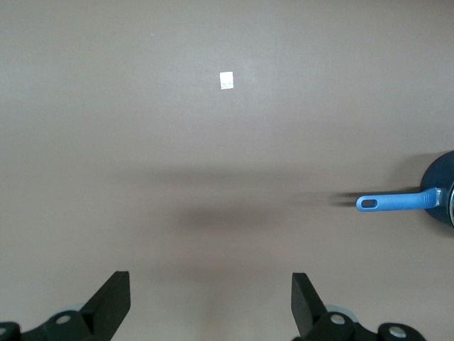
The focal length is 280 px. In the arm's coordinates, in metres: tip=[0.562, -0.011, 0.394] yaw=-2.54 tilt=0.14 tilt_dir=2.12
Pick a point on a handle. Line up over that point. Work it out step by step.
Handle: at (397, 202)
Where the gripper would land: (225, 158)
Error right in the picture ≈ 0.307 m
Error up in the picture ≈ -0.070 m
Picture right, in the arm's axes = (cos(yaw), sin(yaw)) = (cos(-2.54), sin(-2.54)) = (-0.824, -0.566)
Picture up, in the arm's axes = (-sin(yaw), cos(yaw)) = (0.566, -0.824)
Move = error right · picture right + error up · picture up = 0.307 · (-0.824, -0.566) + (-0.070) · (0.566, -0.824) = (-0.293, -0.116) m
Target = tip + move = (0.562, -0.011) + (-0.293, -0.116) = (0.269, -0.127) m
Distance to move = √((-0.293)² + (-0.116)²) = 0.315 m
Lined up to begin with (within 0.02 m)? 0.315 ≥ 0.02, so no
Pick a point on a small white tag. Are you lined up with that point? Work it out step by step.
Small white tag: at (227, 80)
Where the gripper would land: (225, 158)
Error right in the picture ≈ 0.007 m
Error up in the picture ≈ 0.150 m
Picture right, in the arm's axes = (cos(yaw), sin(yaw)) = (cos(-2.54), sin(-2.54)) = (-0.824, -0.566)
Picture up, in the arm's axes = (-sin(yaw), cos(yaw)) = (0.566, -0.824)
Move = error right · picture right + error up · picture up = 0.007 · (-0.824, -0.566) + 0.150 · (0.566, -0.824) = (0.079, -0.128) m
Target = tip + move = (0.562, -0.011) + (0.079, -0.128) = (0.641, -0.139) m
Distance to move = √(0.079² + (-0.128)²) = 0.150 m
Lined up (within 0.02 m)? 0.150 ≥ 0.02, so no
